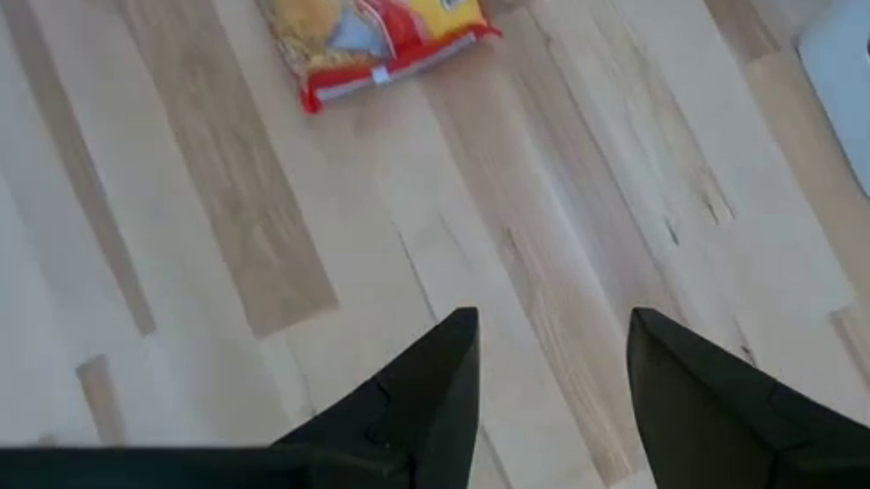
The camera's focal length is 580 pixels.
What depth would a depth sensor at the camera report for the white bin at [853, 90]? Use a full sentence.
The white bin at [853, 90] has a depth from the camera of 31.0cm.
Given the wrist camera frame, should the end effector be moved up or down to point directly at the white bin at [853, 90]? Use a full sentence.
Going by the hand-eye camera, the hand must shift toward the white bin at [853, 90] up.
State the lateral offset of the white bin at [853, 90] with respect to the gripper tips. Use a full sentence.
To be in line with the white bin at [853, 90], the fingertips should slide 18.0cm right.
